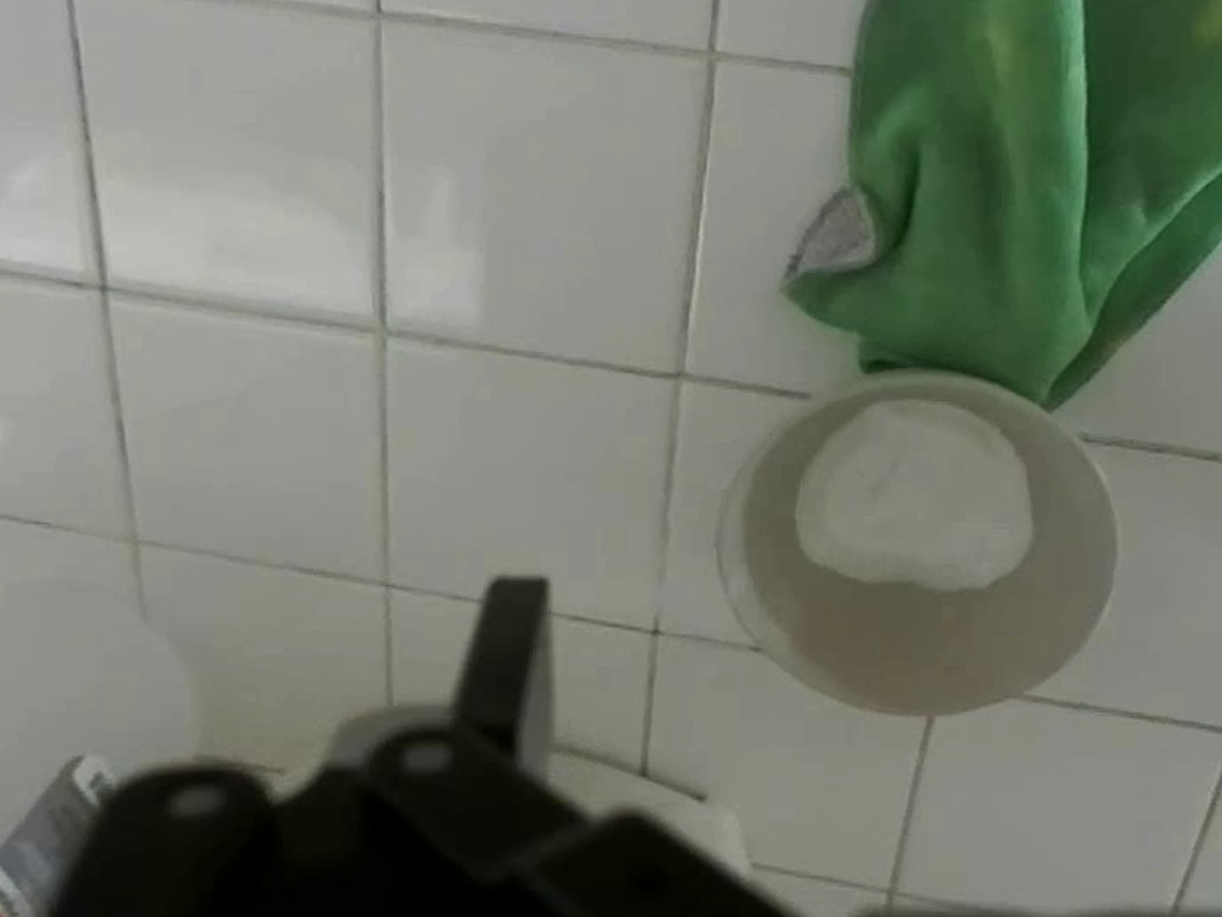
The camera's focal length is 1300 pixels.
- What depth would a depth sensor at the camera report for the green cloth seen at (1084,102)? [mm] No need to be exact.
- Its depth is about 376 mm.
- What depth would a depth sensor at the camera report for the beige bowl? [mm] No need to be exact.
- Its depth is about 456 mm.
- Would the beige bowl make it through a 200 mm-wide passage?
- yep
